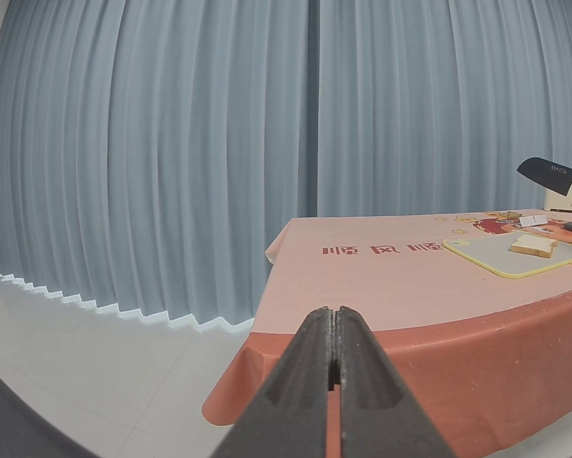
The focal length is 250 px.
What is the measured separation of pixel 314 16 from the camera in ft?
3.353

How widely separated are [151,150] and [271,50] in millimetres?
842

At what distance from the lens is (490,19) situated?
873mm

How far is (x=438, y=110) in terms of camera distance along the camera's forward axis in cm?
108.5

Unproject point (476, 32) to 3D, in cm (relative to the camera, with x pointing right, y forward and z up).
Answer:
(111.4, 92.5, 114.3)

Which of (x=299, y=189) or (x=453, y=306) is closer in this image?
(x=453, y=306)

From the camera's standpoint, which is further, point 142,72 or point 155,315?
point 155,315

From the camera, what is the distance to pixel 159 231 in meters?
1.375

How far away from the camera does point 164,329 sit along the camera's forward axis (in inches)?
57.67

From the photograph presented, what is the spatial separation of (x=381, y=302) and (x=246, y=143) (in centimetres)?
113.0

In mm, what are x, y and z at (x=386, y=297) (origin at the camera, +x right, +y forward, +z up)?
(119, 288, -86)

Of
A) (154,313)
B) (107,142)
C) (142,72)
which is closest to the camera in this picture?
(142,72)

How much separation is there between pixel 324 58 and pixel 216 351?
1.625m

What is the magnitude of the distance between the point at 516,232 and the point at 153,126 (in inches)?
63.52

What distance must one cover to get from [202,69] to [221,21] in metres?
0.294

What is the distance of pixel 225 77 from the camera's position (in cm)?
113.4

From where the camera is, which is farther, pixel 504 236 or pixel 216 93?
pixel 216 93

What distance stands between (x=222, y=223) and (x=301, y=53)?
97.2 centimetres

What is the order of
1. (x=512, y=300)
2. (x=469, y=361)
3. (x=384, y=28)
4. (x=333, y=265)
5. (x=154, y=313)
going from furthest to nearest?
(x=154, y=313), (x=384, y=28), (x=333, y=265), (x=512, y=300), (x=469, y=361)

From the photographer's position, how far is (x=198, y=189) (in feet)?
4.331

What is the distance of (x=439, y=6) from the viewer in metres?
0.919

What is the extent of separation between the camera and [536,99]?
0.957m

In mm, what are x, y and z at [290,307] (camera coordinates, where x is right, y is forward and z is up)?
(4, 288, -90)
